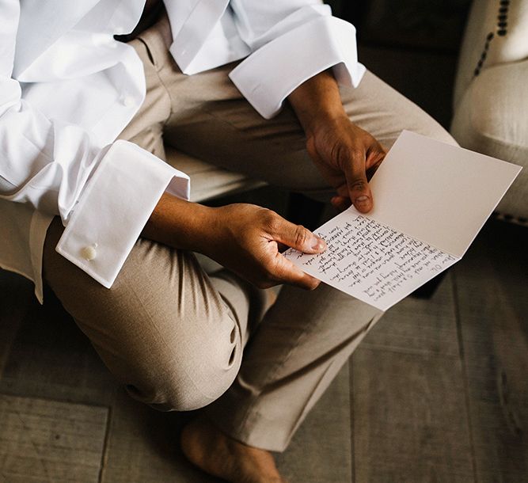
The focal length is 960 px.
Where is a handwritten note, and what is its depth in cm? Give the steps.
Pixel: (410, 220)
Endpoints: (329, 283), (492, 158)
Size in the image = sqrt((492 - 329)**2 + (283 - 158)**2) = 205 px
Physical size ~ 25.1 cm
Distance = focal length * physical size / size in the image = 960 * 25.1 / 205 = 117.5 cm
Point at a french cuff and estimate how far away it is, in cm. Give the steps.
Pixel: (117, 210)
Endpoints: (79, 267), (153, 156)
Size in the image = sqrt((153 - 79)**2 + (267 - 156)**2) = 133 px
Physical size ~ 16.3 cm
Distance = focal length * physical size / size in the image = 960 * 16.3 / 133 = 117.7 cm
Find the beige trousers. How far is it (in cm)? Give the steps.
Pixel: (221, 309)
Endpoints: (211, 417), (230, 66)
Size in the image = sqrt((230 - 211)**2 + (417 - 66)**2) = 352 px
Physical size ~ 49.4 cm
Distance = focal length * physical size / size in the image = 960 * 49.4 / 352 = 134.7 cm
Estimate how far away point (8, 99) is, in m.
1.17
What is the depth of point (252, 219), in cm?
117.9
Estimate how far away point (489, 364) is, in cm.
163.4
